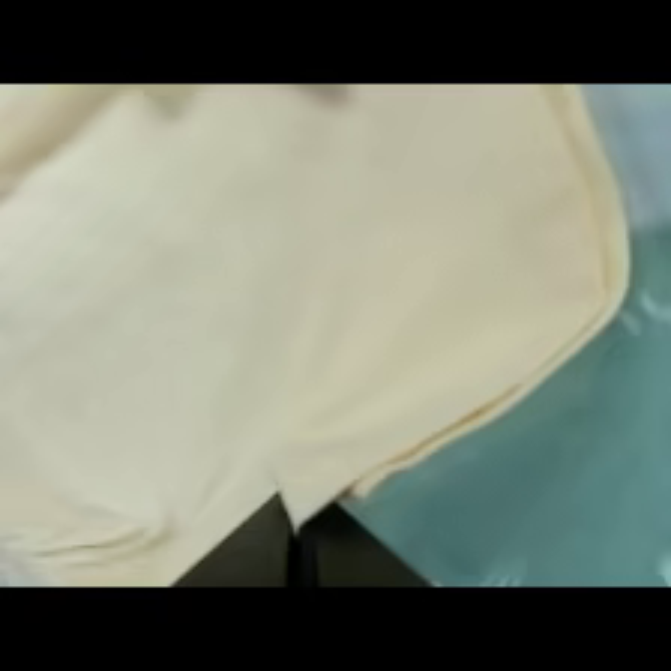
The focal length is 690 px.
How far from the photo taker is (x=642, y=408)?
199mm

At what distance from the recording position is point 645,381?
19.6 centimetres

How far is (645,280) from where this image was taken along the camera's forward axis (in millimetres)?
186

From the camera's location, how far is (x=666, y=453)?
19.9 centimetres

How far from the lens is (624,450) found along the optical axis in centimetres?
20.6
